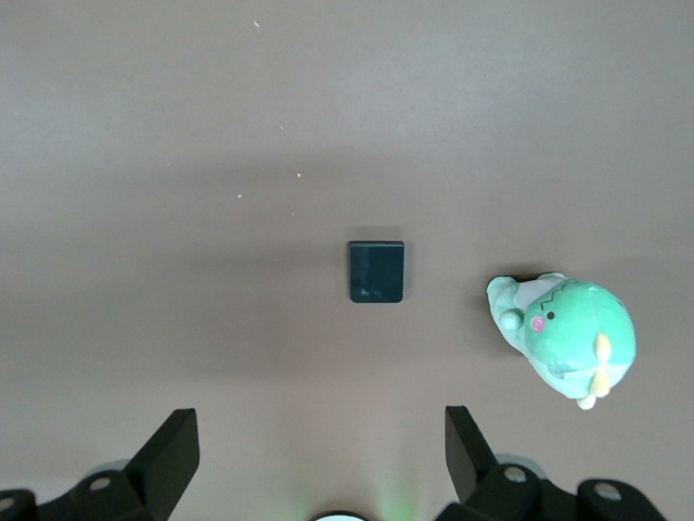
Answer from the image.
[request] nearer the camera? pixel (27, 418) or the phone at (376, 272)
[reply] the phone at (376, 272)
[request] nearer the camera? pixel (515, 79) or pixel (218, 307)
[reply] pixel (515, 79)
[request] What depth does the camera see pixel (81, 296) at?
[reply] 59.8 cm
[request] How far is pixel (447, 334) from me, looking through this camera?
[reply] 59.5 cm
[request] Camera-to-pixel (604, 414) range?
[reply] 62.5 cm
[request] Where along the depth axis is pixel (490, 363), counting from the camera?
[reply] 60.6 cm
